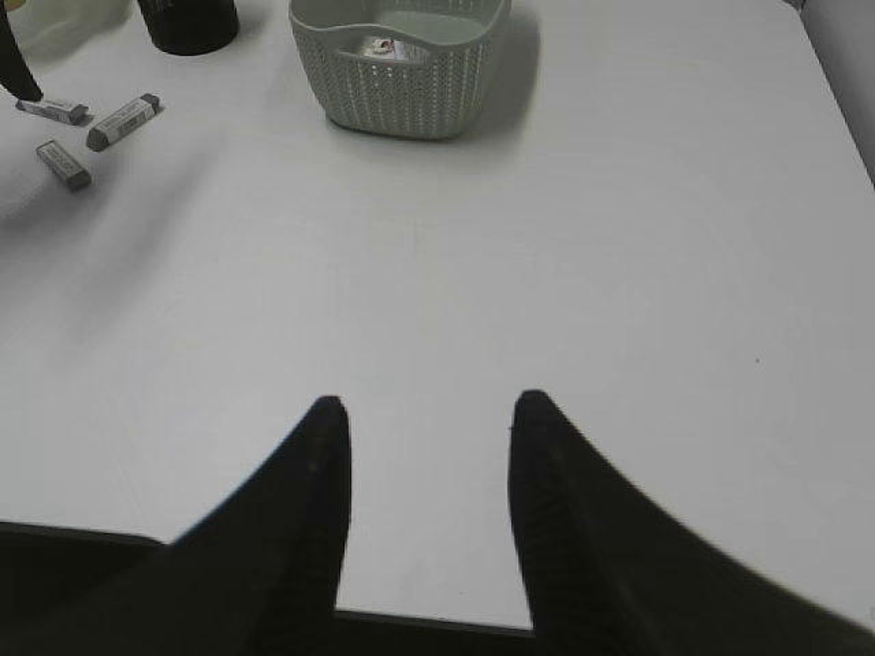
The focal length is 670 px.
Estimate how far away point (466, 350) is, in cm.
39.7
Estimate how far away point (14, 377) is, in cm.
38.7
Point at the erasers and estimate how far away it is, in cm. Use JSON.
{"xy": [127, 122], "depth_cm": 51.2}
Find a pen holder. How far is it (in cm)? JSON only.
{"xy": [189, 21], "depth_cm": 56.1}
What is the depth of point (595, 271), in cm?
43.4
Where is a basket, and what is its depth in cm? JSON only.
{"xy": [398, 70], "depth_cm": 45.5}
